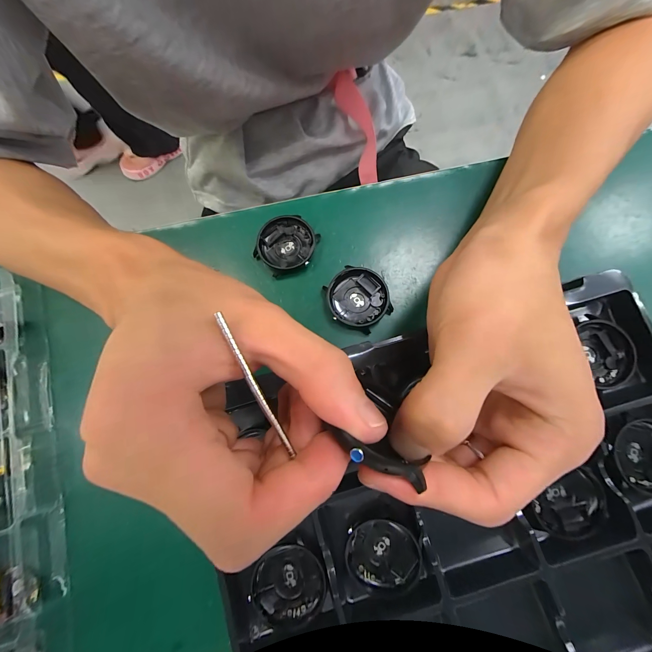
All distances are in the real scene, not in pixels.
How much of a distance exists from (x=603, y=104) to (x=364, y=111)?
0.291 meters

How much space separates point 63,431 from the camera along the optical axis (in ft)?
0.679

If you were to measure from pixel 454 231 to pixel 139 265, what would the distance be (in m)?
0.224

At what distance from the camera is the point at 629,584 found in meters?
0.175

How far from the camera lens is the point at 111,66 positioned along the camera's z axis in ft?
0.682

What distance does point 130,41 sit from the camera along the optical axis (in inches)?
7.72

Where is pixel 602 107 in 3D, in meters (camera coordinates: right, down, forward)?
(0.164, -0.130, 0.167)

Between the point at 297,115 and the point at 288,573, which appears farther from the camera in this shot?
the point at 297,115

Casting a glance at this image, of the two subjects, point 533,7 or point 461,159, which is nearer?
point 533,7

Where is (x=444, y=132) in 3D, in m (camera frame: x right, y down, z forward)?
(0.539, -0.880, 1.276)

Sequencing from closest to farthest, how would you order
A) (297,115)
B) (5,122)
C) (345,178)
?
(5,122) < (297,115) < (345,178)

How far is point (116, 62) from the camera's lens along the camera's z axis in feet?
0.675

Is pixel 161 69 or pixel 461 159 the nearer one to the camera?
pixel 161 69

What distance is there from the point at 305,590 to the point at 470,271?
0.206m

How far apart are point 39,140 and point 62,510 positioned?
0.278 m

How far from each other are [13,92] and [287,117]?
279mm

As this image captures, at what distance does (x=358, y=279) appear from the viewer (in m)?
0.216

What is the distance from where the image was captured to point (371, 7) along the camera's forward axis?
23.2 cm

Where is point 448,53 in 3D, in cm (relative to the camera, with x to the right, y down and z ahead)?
(57.0, -126.4, 130.5)

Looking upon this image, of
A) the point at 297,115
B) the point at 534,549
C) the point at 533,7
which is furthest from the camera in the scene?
the point at 297,115

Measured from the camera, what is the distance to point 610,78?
172 mm

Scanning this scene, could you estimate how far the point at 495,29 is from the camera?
1275mm

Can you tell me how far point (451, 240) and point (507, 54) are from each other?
5.528 ft
